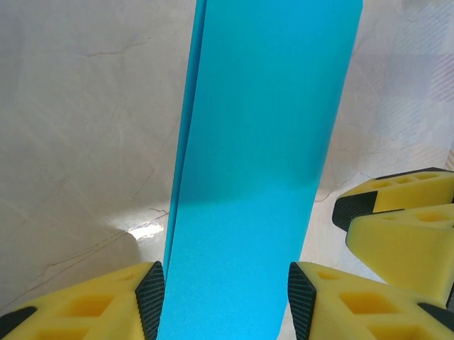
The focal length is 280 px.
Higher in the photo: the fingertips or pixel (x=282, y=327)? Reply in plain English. The fingertips are higher in the photo.
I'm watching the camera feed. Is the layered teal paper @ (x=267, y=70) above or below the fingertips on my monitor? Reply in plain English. In the picture, the layered teal paper @ (x=267, y=70) is above the fingertips.
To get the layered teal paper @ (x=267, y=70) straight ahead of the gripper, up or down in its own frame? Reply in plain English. To aim directly at the layered teal paper @ (x=267, y=70), the end effector must shift, in its own frame, up.
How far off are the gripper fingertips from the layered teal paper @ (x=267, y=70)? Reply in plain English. Measured at the fingertips, my distance to the layered teal paper is 80 mm.
